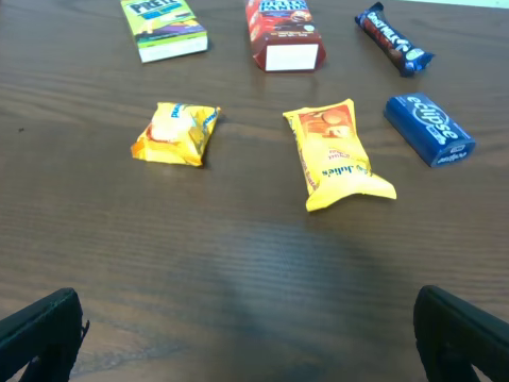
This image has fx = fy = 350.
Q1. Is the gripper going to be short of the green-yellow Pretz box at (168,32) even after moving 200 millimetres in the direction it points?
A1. yes

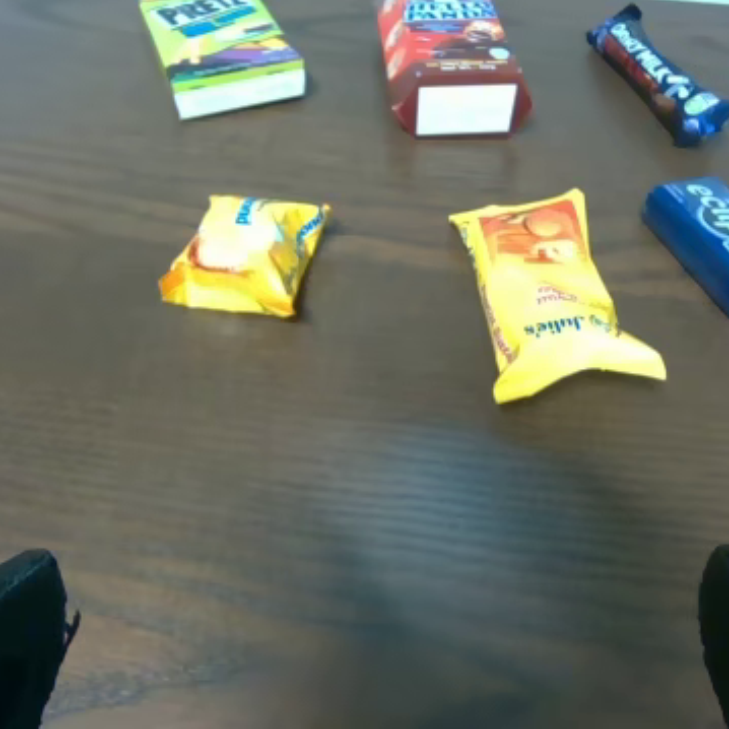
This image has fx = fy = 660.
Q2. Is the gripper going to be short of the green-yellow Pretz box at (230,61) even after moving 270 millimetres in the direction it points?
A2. yes

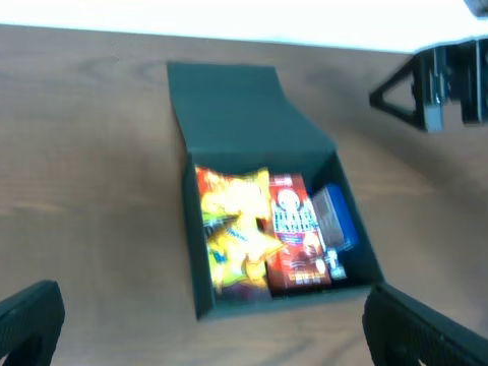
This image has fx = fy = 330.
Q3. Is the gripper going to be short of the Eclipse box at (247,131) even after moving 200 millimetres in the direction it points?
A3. yes

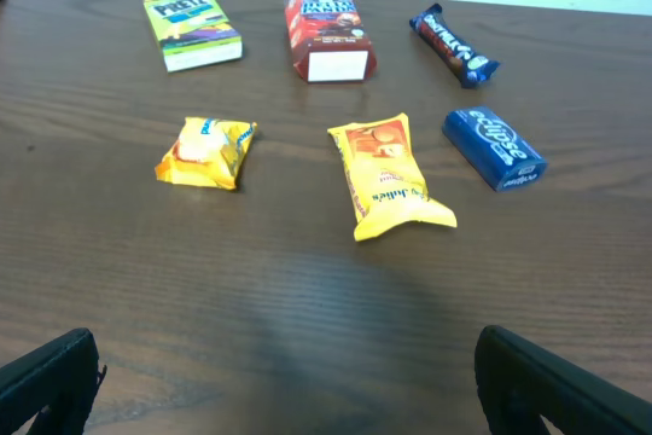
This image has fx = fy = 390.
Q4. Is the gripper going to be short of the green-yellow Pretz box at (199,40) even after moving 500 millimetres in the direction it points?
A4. no

